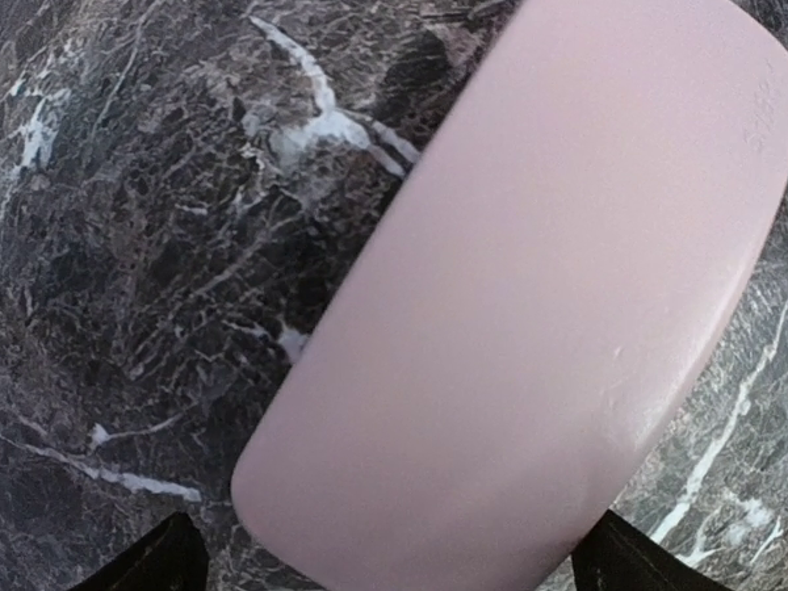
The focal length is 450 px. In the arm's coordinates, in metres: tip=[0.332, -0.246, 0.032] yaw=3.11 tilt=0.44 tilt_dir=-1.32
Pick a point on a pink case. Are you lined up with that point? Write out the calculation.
Pink case: at (535, 306)
Spot straight below the gripper: (389, 540)
Error right in the picture ≈ 0.027 m
Error up in the picture ≈ 0.053 m
Picture right, in the arm's axes = (cos(yaw), sin(yaw)) = (cos(3.11), sin(3.11)) = (-1.000, 0.032)
Picture up, in the arm's axes = (-sin(yaw), cos(yaw)) = (-0.032, -1.000)
Move = error right * picture right + error up * picture up = 0.027 * (-1.000, 0.032) + 0.053 * (-0.032, -1.000) = (-0.029, -0.052) m
Goal = tip + move = (0.332, -0.246) + (-0.029, -0.052) = (0.303, -0.298) m
Distance to move = sqrt((-0.029)^2 + (-0.052)^2) = 0.060 m
Lined up (within 0.02 m)? 0.060 >= 0.02, so no
